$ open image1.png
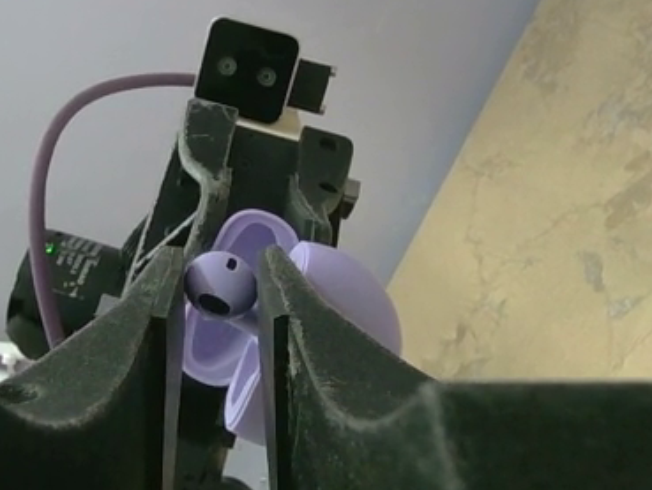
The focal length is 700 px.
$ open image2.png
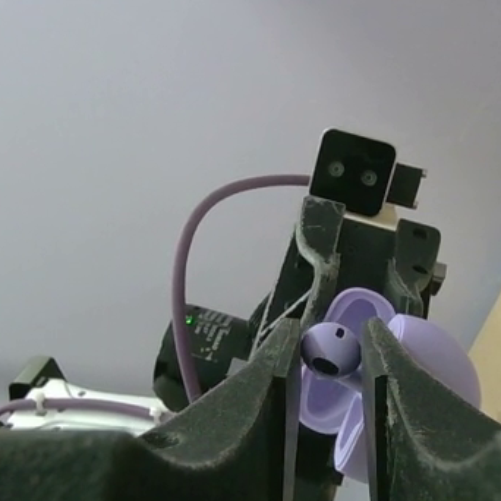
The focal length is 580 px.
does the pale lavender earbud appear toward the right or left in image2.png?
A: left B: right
B

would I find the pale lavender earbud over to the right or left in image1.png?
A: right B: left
B

